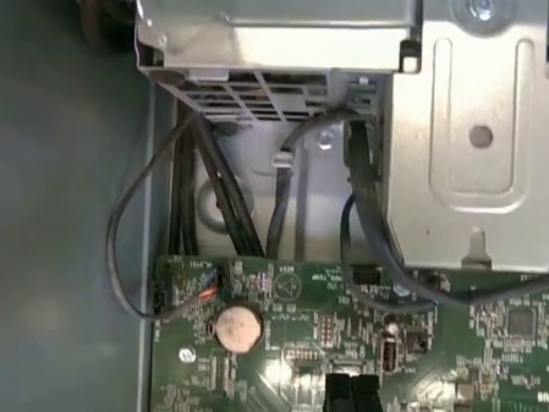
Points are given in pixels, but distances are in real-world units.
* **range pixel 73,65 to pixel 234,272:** 0.104 m
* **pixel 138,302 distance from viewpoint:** 0.217 m
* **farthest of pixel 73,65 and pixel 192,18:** Pixel 73,65
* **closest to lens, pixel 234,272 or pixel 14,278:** Pixel 14,278
